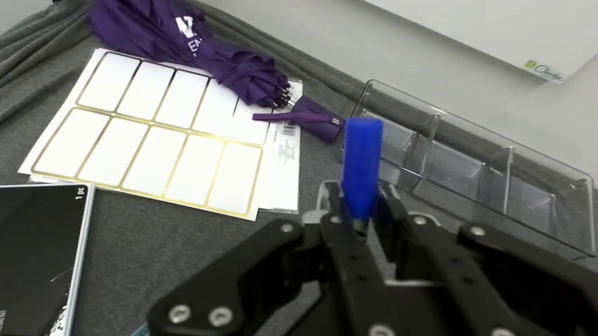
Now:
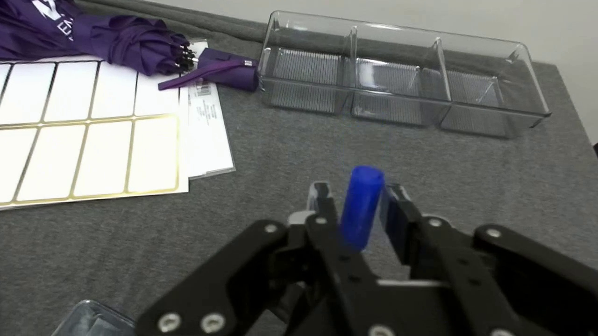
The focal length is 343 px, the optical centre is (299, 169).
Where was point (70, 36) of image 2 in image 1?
[195, 53]
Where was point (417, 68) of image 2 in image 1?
[483, 164]
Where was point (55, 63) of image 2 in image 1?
[174, 69]
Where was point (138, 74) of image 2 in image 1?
[238, 99]
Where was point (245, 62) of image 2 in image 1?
[333, 120]
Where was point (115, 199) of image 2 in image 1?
[196, 209]
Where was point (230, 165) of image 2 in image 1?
[294, 208]
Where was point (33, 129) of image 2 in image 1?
[145, 126]
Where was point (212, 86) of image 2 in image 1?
[297, 128]
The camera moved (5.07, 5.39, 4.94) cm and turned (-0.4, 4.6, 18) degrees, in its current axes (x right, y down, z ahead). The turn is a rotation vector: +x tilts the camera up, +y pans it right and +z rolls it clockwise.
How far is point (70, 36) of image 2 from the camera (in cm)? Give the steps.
Match in image 1: (195, 53)
Lens distortion: small
With the camera's turn undone = (195, 53) rotated by (0.4, -4.6, -18) degrees = (132, 90)
Shift in x = 132 − 70 = 62 px
Pixels from centre = 132 − 299 = -167 px
Depth = (focal length × move right − pixels from centre × move ahead) / shift = (343 × 5.07 − (-167) × 4.94) / 62 = (1739.01 − (-824.98)) / 62 = 2563.99 / 62 = 41.4 cm
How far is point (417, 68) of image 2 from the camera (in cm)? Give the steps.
Match in image 1: (483, 164)
Lens distortion: small
With the camera's turn undone = (483, 164) rotated by (0.4, -4.6, -18) degrees = (439, 112)
Shift in y = 112 − 68 = 44 px
Pixels from centre = 112 − 169 = -57 px
Depth = (focal length × move down − pixels from centre × move ahead) / shift = (343 × 5.39 − (-57) × 4.94) / 44 = (1848.77 − (-281.58)) / 44 = 2130.35 / 44 = 48.4 cm
